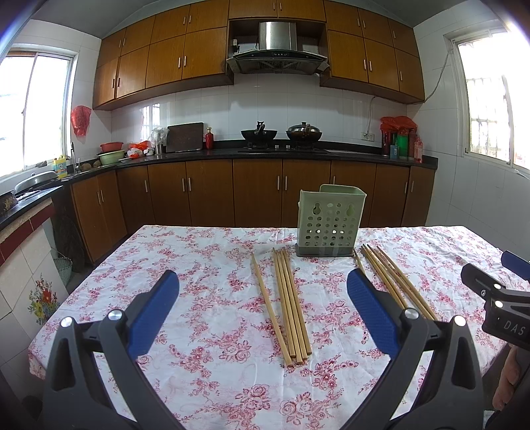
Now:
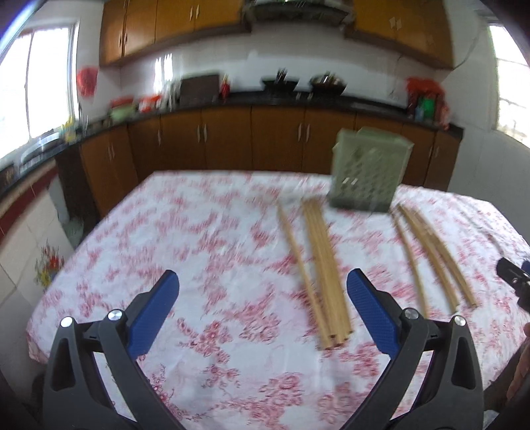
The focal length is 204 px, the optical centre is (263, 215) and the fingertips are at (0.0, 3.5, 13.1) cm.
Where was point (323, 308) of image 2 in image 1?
[285, 336]
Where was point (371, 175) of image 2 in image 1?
[331, 225]
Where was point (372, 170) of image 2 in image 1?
[332, 221]
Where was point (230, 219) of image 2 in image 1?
[211, 268]
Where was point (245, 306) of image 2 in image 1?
[223, 335]
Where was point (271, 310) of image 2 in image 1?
[244, 338]
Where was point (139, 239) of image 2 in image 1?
[135, 283]
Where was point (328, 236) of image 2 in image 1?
[293, 280]
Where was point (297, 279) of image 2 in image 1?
[265, 315]
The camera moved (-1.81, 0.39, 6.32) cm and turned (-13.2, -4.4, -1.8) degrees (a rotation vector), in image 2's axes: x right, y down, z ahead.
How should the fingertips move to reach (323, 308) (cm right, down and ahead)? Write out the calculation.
Match in image 1: (285, 336)
Lens distortion: too large to triangulate
Depth: about 18.8 cm
Right of the camera: about 6.1 cm
Down from the camera: about 9.5 cm
From the fingertips = (right, down, depth) - fingertips = (6.1, 9.5, 18.8) - (0.0, 3.5, 13.1) = (6.1, 6.0, 5.7) cm
Between the fingers? no
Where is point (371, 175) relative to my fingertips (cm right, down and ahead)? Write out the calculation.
Match in image 1: (331, 225)
Lens distortion: too large to triangulate
Depth: about 30.0 cm
Right of the camera: about 17.8 cm
Down from the camera: about -6.7 cm
From the fingertips = (right, down, depth) - fingertips = (17.8, -6.7, 30.0) - (0.0, 3.5, 13.1) = (17.8, -10.2, 16.9) cm
Between the fingers? no
